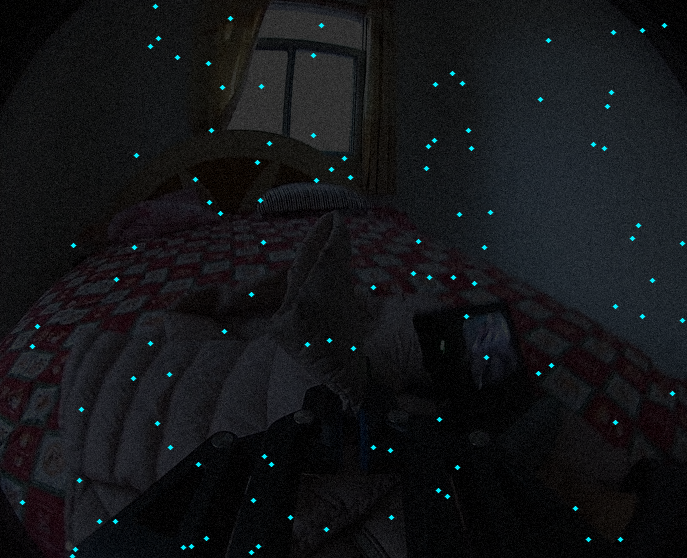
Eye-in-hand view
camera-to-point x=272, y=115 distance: 1.4 meters.
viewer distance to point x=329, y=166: 1.5 meters.
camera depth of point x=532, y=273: 1.3 meters.
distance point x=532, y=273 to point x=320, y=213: 1.3 meters.
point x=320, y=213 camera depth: 1.3 meters.
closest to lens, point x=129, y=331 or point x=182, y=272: Point x=129, y=331.
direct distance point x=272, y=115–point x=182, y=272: 1.4 meters.
